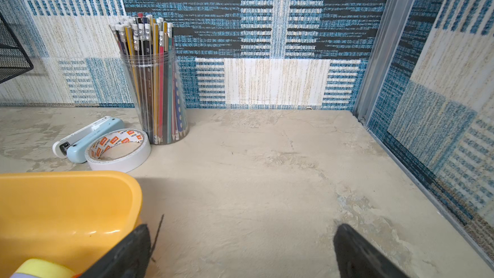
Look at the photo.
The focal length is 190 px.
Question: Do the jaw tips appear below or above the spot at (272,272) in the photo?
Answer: In the photo, the jaw tips are above the spot at (272,272).

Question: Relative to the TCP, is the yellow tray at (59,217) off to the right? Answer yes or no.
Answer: No.

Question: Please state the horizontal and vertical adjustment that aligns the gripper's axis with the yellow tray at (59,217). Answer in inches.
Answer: It's 8.2 inches to the left and 3.5 inches down in the gripper's frame.

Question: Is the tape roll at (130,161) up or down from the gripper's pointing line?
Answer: For pointing at the tape roll at (130,161), the required vertical shift in gripper coordinates is down.

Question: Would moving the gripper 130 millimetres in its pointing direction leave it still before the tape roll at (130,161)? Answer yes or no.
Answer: Yes.

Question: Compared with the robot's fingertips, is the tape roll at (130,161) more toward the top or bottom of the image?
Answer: The tape roll at (130,161) is nearer the top of the image than the robot's fingertips.

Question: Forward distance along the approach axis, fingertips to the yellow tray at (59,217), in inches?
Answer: The yellow tray at (59,217): 3.4 inches.

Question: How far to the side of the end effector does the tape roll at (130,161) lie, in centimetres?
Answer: 17.7 centimetres to the left, more or less.

